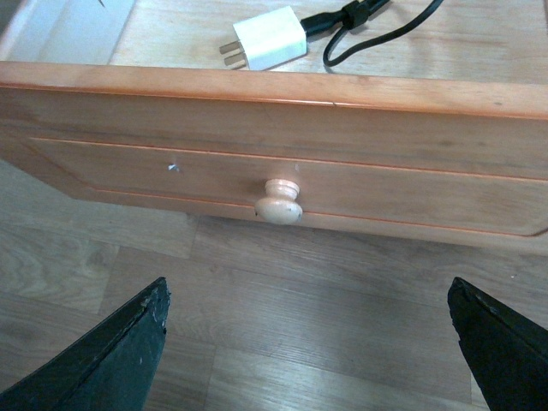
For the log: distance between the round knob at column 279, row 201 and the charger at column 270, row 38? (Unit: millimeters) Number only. 142
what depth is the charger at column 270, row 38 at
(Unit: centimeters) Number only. 24.6
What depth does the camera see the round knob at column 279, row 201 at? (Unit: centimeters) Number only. 17.1
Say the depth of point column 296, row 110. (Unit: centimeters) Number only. 12.0
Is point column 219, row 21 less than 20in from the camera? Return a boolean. true
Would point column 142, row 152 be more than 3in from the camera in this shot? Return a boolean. true
